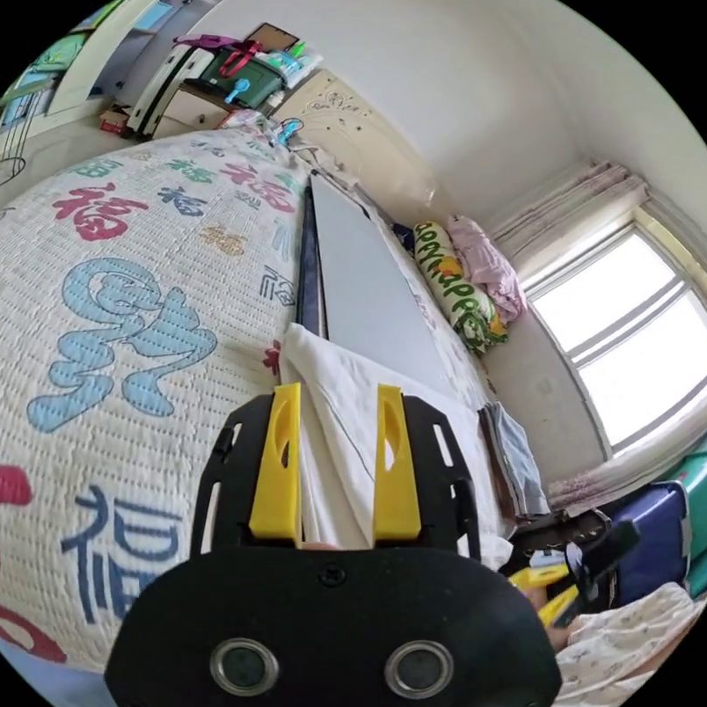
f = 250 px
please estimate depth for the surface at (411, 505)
Estimated at 6.3 centimetres.
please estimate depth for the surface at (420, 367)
Estimated at 67.9 centimetres.
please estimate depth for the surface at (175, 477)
Estimated at 16.0 centimetres.
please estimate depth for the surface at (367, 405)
Estimated at 35.4 centimetres.
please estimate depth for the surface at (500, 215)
Estimated at 247.0 centimetres.
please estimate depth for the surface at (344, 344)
Estimated at 44.3 centimetres.
